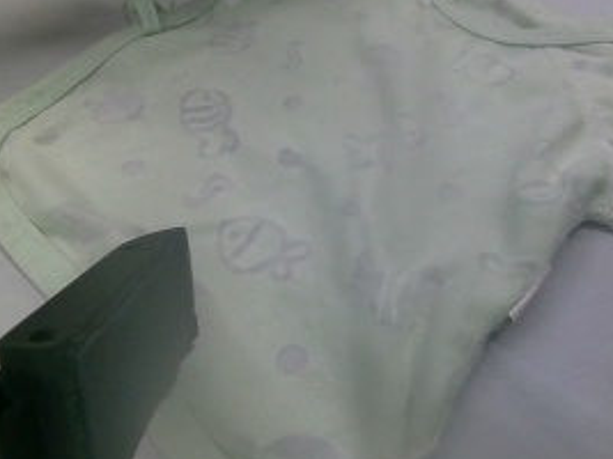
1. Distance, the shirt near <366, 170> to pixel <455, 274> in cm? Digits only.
5.0
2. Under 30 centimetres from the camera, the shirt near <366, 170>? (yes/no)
yes
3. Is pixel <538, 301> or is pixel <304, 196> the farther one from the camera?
pixel <304, 196>
